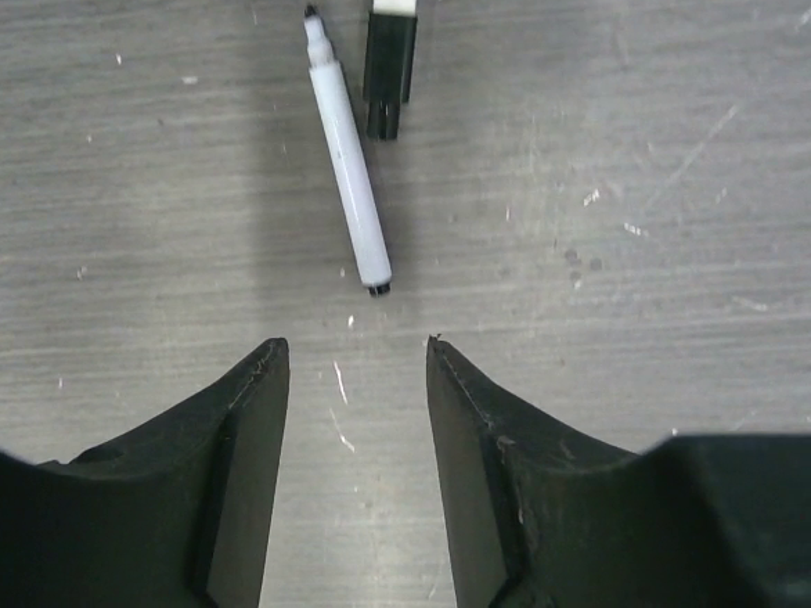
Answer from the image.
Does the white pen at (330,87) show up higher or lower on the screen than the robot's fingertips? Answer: Higher.
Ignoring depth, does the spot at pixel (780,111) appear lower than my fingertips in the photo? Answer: No.
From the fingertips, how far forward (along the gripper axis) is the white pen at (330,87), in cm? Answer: 5.7 centimeters.
